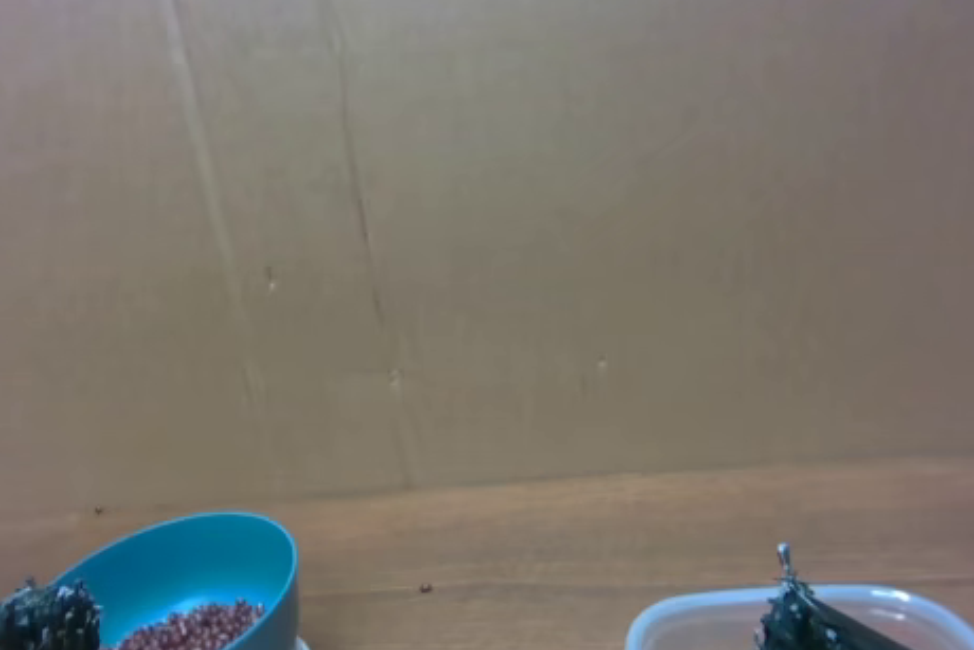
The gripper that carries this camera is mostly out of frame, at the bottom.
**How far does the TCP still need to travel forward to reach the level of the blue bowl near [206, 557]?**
31 cm

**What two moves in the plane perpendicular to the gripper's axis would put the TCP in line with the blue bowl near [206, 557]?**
left by 16 cm, down by 24 cm

